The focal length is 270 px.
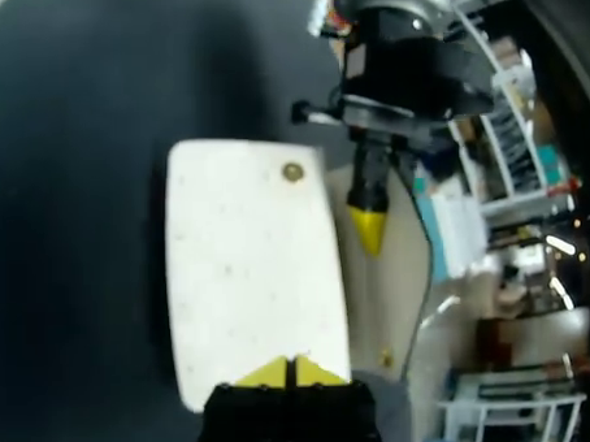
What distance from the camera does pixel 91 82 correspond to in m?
0.197

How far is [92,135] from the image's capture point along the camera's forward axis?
19.3cm

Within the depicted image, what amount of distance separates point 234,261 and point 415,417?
281.2cm

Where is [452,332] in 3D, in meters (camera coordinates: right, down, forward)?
(2.060, 1.375, 2.947)

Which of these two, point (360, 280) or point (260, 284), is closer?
point (260, 284)

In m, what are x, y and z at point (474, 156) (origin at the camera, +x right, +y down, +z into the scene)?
(1.875, -0.728, 2.414)

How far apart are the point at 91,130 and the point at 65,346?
184 millimetres

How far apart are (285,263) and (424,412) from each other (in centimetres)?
301.1

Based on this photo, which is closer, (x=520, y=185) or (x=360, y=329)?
(x=360, y=329)

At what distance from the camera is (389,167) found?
0.201 m

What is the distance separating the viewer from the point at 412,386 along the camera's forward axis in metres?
2.015

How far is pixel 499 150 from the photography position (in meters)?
2.033

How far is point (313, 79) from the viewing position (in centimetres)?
47.8

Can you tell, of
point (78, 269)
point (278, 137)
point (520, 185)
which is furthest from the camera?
point (520, 185)

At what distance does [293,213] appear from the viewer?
0.703 ft

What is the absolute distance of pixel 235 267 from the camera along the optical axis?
0.186 metres

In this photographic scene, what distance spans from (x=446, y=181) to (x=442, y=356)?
2.007 m

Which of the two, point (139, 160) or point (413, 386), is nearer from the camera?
point (139, 160)

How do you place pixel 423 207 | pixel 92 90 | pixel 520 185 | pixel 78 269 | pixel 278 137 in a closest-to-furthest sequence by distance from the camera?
pixel 78 269
pixel 92 90
pixel 278 137
pixel 423 207
pixel 520 185

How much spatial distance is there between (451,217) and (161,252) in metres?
1.670

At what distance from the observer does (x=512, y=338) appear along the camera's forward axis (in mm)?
2889

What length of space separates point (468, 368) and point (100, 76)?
4.209 meters

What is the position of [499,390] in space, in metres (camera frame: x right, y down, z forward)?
(2.342, 1.808, 2.026)
